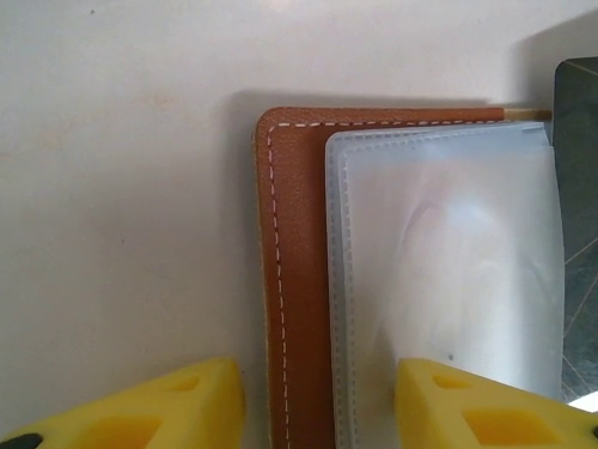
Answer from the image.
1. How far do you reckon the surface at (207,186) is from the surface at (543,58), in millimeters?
85 mm
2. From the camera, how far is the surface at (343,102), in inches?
3.8 in
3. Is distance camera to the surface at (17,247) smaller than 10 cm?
yes
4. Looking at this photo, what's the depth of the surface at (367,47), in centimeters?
9.7 cm
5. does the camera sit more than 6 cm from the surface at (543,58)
yes
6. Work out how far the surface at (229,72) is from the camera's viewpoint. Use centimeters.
9.0 cm
